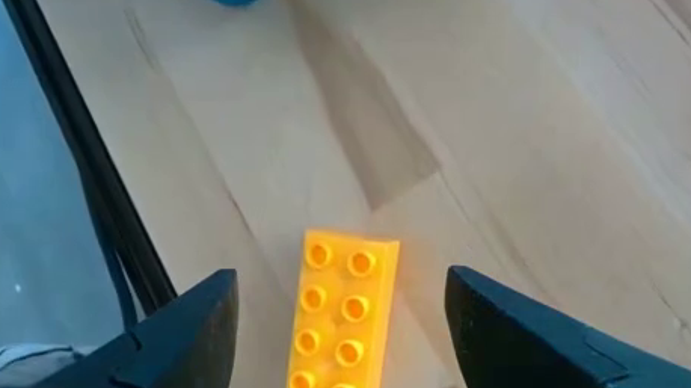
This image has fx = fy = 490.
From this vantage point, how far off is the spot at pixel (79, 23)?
0.243m

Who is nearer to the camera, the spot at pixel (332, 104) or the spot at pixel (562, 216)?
The spot at pixel (562, 216)

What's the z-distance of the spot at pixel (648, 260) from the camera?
0.161m

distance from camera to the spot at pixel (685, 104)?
0.158m

